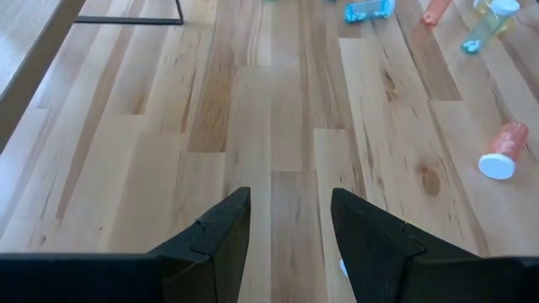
The pink bottle at x=431, y=15 vs. the white cap at x=497, y=164 — which is nearer the gripper?
Answer:
Closest is the white cap.
